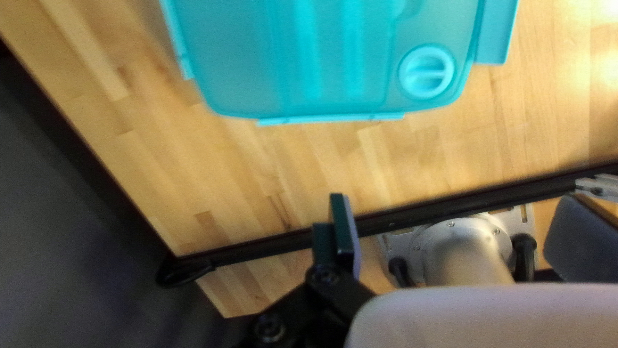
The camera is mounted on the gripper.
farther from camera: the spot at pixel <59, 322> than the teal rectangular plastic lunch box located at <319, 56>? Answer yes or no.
yes

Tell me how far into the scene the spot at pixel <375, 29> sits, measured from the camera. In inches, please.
approx. 10.6 inches

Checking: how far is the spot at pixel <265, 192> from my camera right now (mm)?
approx. 477 millimetres

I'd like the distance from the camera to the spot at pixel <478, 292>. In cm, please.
approx. 8.1 centimetres

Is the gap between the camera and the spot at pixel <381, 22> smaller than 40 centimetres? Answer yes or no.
yes

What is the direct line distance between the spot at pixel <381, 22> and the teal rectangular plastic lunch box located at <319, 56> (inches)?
approx. 2.0 inches

